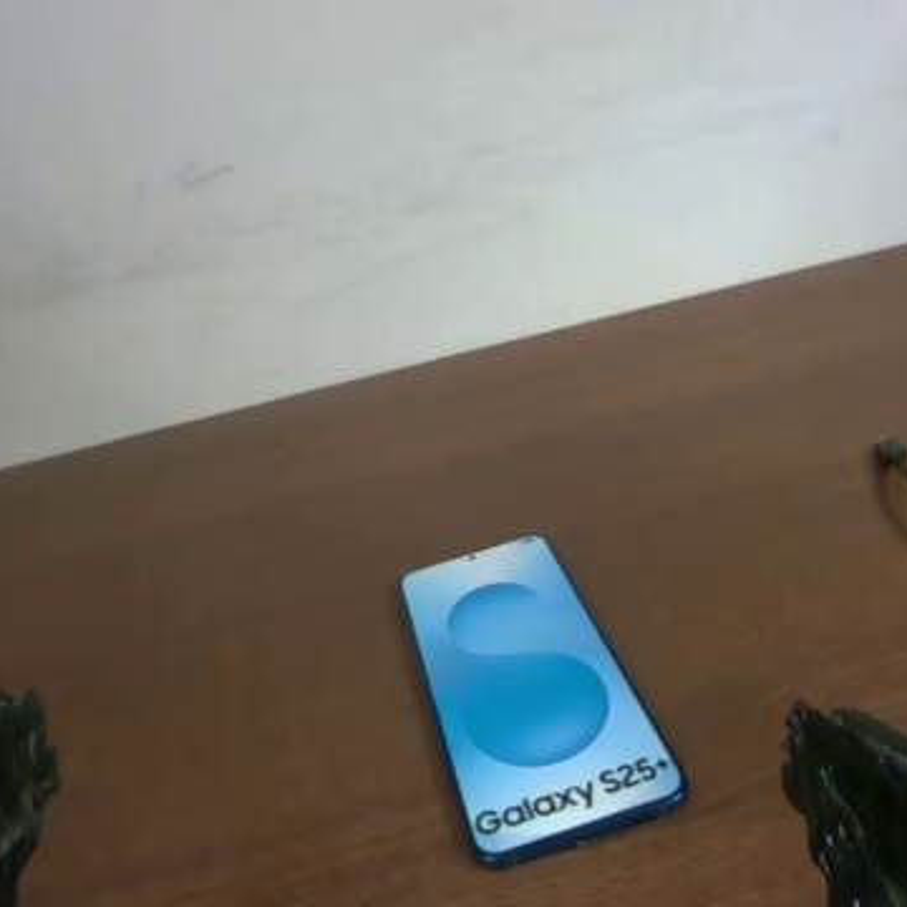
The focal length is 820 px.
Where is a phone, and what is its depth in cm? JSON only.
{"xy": [563, 759], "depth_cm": 28.7}
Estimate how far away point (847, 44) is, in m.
0.575
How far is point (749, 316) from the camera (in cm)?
59.2
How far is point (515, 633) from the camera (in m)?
0.346
